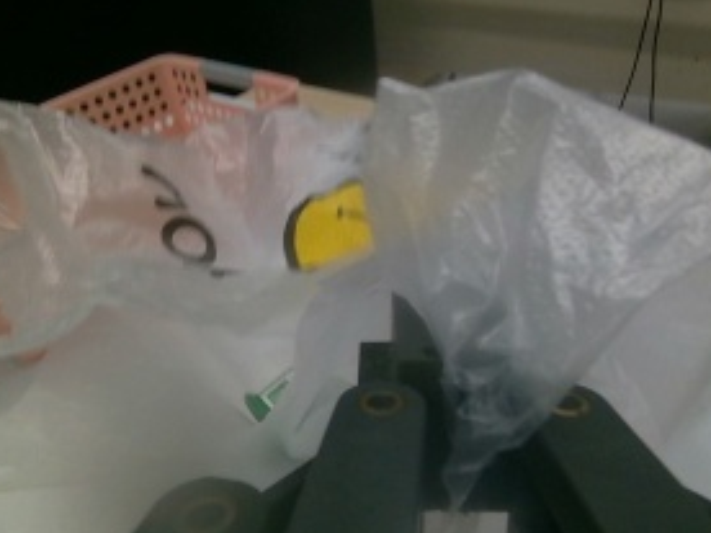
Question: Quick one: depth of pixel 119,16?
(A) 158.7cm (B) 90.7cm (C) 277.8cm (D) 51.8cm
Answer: B

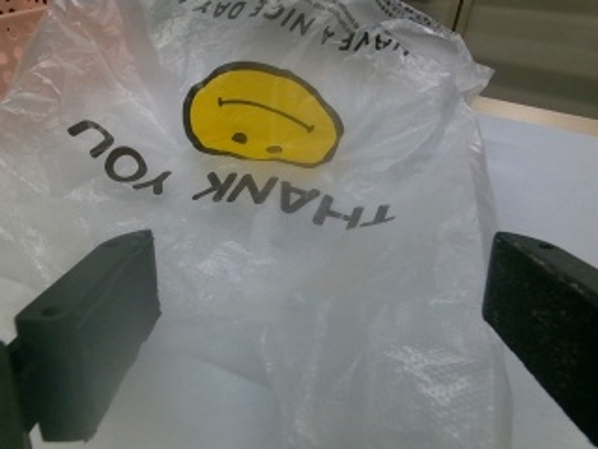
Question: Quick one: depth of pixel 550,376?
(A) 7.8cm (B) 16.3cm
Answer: A

